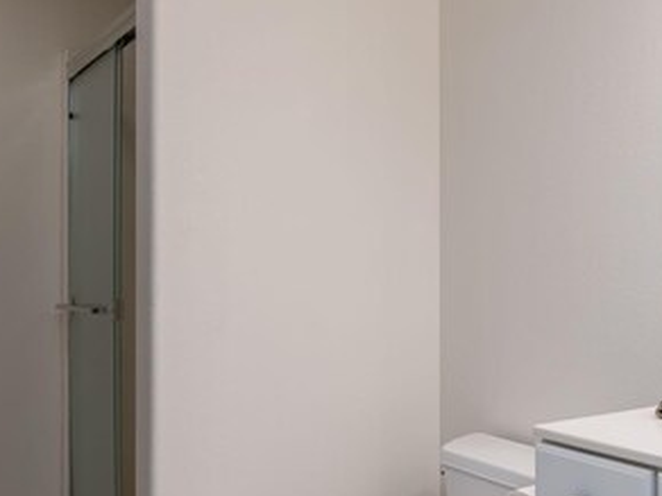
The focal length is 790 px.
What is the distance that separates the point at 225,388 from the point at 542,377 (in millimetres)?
781

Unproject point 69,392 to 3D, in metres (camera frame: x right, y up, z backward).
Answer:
(-0.95, -0.53, -2.98)

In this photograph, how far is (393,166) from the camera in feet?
7.31

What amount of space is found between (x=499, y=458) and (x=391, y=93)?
104 centimetres

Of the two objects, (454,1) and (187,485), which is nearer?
(187,485)

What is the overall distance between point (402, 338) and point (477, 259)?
0.32 meters

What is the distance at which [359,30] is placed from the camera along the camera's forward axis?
7.13 feet

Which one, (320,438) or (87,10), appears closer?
(320,438)

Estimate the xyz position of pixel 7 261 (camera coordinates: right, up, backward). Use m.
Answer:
(-1.15, -0.05, -2.96)

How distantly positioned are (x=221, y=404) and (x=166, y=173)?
1.87 ft

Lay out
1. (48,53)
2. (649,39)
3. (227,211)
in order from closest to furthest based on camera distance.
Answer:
(649,39)
(227,211)
(48,53)

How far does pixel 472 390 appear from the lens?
7.08 ft

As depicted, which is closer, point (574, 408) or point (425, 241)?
point (574, 408)

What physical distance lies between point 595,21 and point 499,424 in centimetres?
104

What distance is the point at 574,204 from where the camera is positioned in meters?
1.84

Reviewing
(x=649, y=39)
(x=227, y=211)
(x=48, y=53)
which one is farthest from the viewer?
(x=48, y=53)

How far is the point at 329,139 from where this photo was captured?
2119 mm

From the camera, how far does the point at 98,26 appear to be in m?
3.14

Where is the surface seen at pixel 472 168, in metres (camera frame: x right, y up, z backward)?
(0.39, 0.22, -2.16)

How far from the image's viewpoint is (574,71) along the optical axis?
1844 millimetres

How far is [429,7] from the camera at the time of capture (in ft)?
7.53

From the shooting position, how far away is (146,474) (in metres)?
1.89

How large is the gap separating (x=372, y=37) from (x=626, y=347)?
3.56 ft
